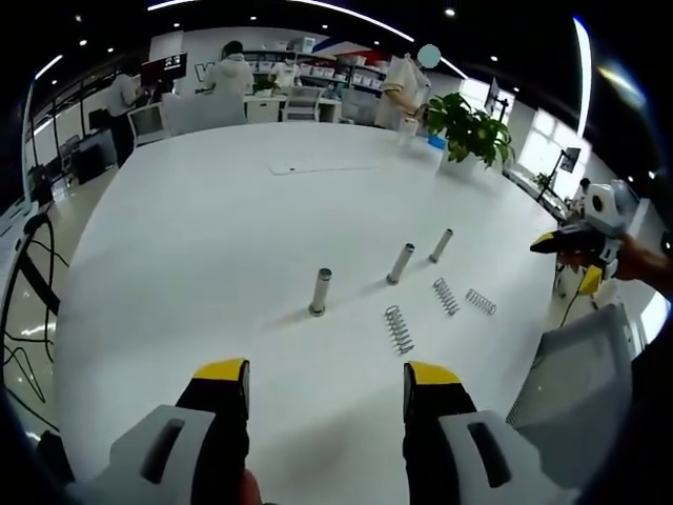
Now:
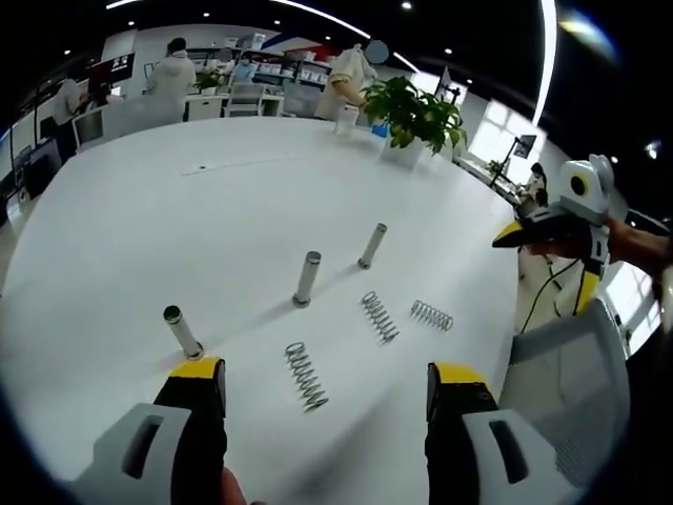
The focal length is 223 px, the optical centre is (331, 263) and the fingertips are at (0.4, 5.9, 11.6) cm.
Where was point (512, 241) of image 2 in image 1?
[546, 247]
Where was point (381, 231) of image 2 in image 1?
[448, 235]
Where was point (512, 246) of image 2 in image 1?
[548, 252]
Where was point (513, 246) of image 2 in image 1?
[549, 252]
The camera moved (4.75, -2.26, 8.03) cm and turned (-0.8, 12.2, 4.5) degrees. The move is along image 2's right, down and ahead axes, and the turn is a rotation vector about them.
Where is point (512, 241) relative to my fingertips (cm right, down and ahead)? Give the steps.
In image 1: (546, 247)
Lens distortion: too large to triangulate
Estimated depth ≈ 20.8 cm
Right of the camera ≈ 22.6 cm
Down from the camera ≈ -2.7 cm
Offset = (right, down, depth) − fingertips = (22.6, -2.7, 20.8) − (0.4, 5.9, 11.6) = (22.2, -8.6, 9.2) cm
If I closed now, would that point be between the fingertips? no
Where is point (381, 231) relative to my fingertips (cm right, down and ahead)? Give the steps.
In image 1: (448, 235)
Lens distortion: too large to triangulate
Estimated depth ≈ 22.9 cm
Right of the camera ≈ 5.3 cm
Down from the camera ≈ -3.3 cm
Offset = (right, down, depth) − fingertips = (5.3, -3.3, 22.9) − (0.4, 5.9, 11.6) = (4.9, -9.2, 11.3) cm
If I closed now, would that point be between the fingertips? no
